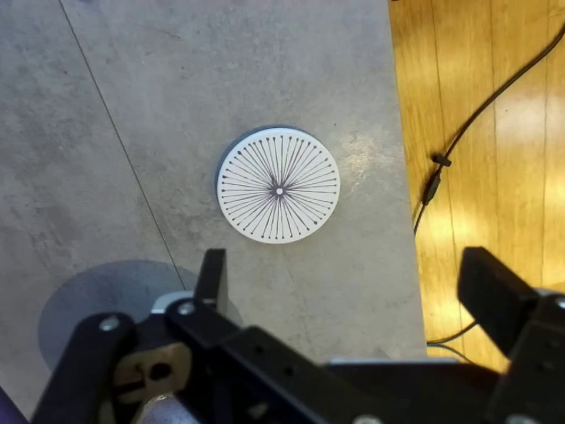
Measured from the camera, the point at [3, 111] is 32.0 cm away.
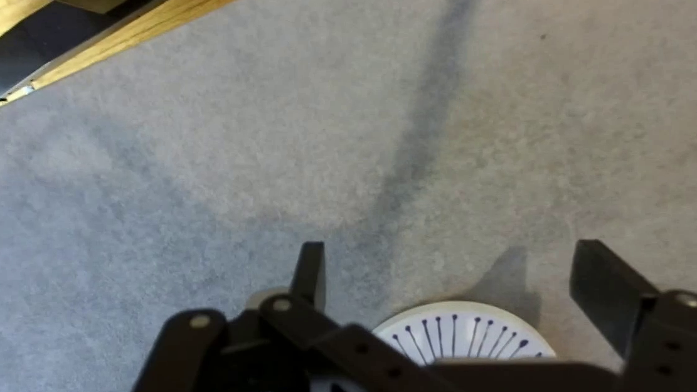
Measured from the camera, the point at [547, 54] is 16.7 cm away.
